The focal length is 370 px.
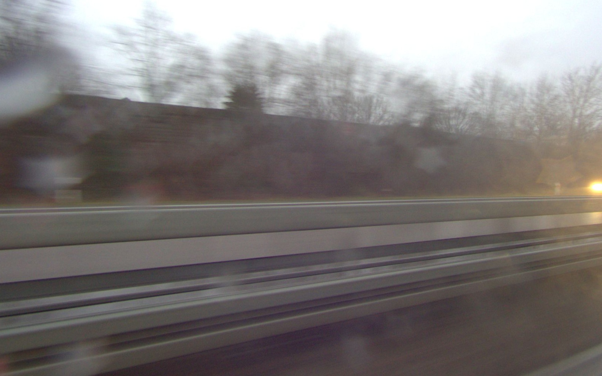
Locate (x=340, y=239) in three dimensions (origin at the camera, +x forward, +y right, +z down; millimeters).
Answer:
(2941, 322, 397)

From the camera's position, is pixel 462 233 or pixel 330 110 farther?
pixel 330 110

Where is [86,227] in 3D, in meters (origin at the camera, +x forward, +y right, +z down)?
(2.10, -1.19, 0.21)

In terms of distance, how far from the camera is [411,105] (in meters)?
26.1

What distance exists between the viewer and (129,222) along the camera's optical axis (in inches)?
87.3

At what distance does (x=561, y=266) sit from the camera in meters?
4.18

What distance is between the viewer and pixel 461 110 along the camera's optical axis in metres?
33.6

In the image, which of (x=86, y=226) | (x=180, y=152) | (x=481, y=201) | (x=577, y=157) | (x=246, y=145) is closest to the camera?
(x=86, y=226)

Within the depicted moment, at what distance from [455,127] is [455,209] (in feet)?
97.3

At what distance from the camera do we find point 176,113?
23.3 metres

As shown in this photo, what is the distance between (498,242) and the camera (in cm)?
450

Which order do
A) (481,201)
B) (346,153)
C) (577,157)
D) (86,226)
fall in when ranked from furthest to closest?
(577,157)
(346,153)
(481,201)
(86,226)

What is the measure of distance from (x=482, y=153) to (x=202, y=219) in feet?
126

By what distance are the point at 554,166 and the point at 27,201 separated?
4409 cm

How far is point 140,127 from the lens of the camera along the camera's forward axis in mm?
20273

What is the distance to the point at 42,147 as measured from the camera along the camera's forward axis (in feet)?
62.8

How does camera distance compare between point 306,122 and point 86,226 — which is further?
point 306,122

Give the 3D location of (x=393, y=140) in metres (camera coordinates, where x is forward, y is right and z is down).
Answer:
(28.03, 7.21, -3.50)

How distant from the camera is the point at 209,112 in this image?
24.2 m

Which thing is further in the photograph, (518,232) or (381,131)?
(381,131)

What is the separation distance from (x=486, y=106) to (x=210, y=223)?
3474 centimetres

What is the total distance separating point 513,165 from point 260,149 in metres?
24.1

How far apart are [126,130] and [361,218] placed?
17999 millimetres
